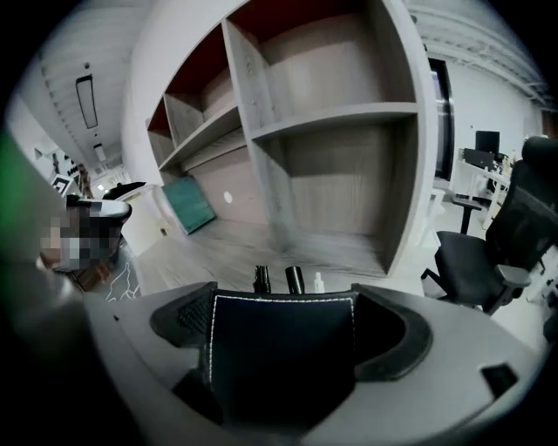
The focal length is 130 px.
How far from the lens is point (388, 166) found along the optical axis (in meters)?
0.218

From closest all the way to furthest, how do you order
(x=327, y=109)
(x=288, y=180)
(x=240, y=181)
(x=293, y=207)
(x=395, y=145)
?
(x=327, y=109) < (x=395, y=145) < (x=288, y=180) < (x=293, y=207) < (x=240, y=181)

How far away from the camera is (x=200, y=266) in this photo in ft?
1.116

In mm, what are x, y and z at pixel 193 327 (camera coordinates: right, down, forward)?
(-61, 72, 65)

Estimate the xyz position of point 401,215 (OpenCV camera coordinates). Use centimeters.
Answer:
(19.6, -1.1, 17.3)

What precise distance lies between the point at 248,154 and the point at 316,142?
0.677ft

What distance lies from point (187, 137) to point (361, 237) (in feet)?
2.022

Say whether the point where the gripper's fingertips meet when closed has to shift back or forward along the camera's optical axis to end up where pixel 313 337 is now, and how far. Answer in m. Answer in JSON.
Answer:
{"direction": "back", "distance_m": 0.033}

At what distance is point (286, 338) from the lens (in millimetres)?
76

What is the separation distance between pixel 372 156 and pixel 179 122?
0.558 m

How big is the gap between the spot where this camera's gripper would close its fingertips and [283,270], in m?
0.186

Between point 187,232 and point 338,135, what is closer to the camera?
point 338,135

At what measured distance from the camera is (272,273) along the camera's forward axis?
0.282m

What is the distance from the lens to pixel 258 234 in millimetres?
436

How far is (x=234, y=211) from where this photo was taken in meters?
0.541

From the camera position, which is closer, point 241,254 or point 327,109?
point 327,109

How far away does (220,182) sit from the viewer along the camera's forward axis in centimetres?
49.7

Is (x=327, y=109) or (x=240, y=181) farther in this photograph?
(x=240, y=181)

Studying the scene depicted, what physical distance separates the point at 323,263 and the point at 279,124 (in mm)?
277

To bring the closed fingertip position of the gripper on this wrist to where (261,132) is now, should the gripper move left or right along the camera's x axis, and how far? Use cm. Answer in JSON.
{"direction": "left", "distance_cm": 2.6}

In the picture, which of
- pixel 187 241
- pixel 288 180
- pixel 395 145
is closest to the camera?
pixel 395 145

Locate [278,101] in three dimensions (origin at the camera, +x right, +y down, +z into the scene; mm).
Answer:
(-9, -286, 248)

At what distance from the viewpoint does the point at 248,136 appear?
19.8cm

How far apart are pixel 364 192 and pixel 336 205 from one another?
76 millimetres

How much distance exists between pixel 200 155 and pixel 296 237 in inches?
19.29

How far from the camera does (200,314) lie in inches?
3.00

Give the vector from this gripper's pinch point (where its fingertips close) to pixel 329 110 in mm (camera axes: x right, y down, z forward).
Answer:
(66, -194, 25)
